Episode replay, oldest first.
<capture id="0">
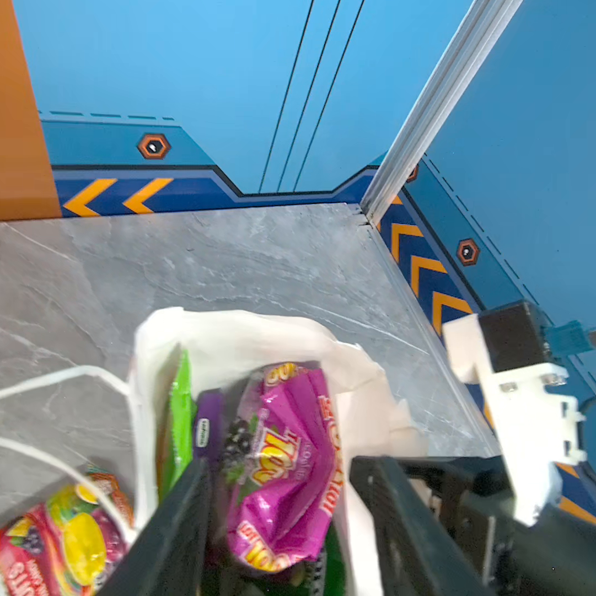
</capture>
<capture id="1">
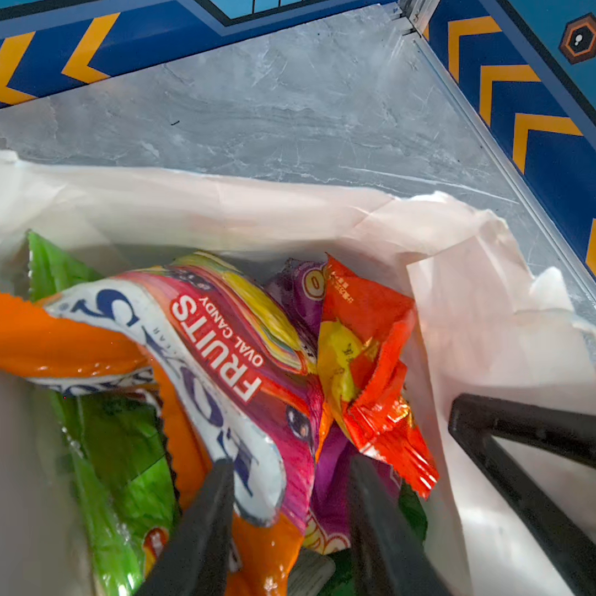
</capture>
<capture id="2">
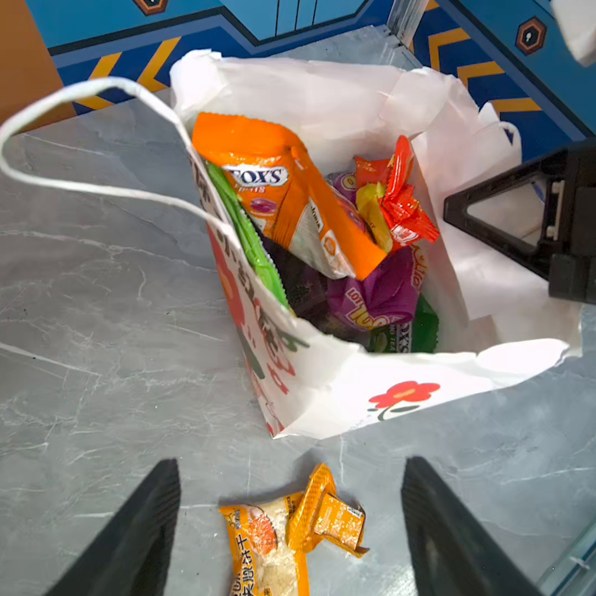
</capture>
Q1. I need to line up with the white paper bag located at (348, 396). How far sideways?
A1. 32 mm right

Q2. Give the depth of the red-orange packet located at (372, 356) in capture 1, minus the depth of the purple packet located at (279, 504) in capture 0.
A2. -99 mm

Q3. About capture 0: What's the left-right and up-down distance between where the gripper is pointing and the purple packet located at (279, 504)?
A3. 7 mm left, then 165 mm down

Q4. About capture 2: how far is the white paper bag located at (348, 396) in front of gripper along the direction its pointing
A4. 88 mm

